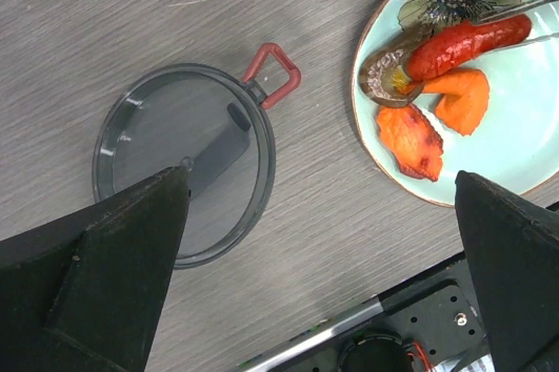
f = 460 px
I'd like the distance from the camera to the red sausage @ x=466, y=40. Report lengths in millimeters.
Approx. 324 millimeters.
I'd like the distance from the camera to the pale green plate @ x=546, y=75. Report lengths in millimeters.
Approx. 364 millimeters.
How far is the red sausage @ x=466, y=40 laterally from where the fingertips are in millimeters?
101 millimeters to the right.
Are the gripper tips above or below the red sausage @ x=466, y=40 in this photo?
Below.
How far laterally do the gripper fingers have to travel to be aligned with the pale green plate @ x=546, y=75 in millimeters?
178 millimeters to the right.
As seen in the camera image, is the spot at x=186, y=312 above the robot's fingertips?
No.
